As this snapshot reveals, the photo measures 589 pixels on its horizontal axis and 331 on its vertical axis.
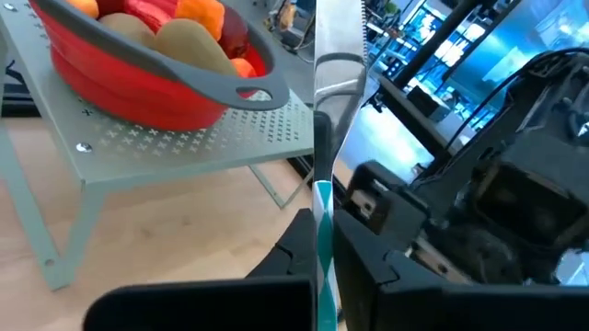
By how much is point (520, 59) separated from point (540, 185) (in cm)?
94.1

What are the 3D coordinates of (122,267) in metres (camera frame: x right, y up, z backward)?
(-0.178, -0.101, -0.303)

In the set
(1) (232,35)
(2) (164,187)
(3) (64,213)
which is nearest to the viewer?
(1) (232,35)

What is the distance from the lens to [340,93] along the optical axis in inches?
3.23

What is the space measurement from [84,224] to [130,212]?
0.149 metres

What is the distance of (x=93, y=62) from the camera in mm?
182

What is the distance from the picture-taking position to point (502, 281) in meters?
0.167

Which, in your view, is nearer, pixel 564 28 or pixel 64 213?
pixel 64 213

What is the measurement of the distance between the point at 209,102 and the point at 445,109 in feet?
3.206

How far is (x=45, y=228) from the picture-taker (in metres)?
0.287

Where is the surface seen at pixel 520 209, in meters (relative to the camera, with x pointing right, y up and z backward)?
(0.121, -0.022, -0.159)

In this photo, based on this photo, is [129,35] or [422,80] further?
[422,80]

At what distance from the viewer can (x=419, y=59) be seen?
101.3 centimetres

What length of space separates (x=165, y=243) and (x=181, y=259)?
28 millimetres

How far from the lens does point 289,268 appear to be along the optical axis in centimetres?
6.5

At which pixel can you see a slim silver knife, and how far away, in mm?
[333, 84], 82 mm

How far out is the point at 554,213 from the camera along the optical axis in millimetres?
148

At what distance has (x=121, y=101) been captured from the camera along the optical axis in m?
0.205
